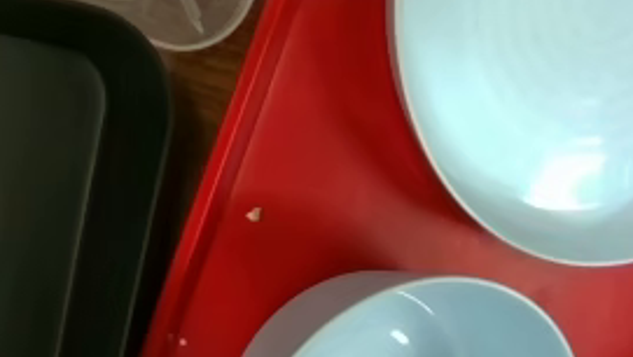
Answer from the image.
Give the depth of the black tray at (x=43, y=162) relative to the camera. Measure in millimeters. 215mm
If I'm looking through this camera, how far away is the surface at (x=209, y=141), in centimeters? 24cm
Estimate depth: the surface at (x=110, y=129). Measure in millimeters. 219mm
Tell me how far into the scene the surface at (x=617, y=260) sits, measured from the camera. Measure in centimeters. 29cm
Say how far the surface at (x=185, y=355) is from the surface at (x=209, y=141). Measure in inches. 3in
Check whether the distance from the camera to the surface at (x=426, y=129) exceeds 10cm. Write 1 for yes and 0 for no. 1
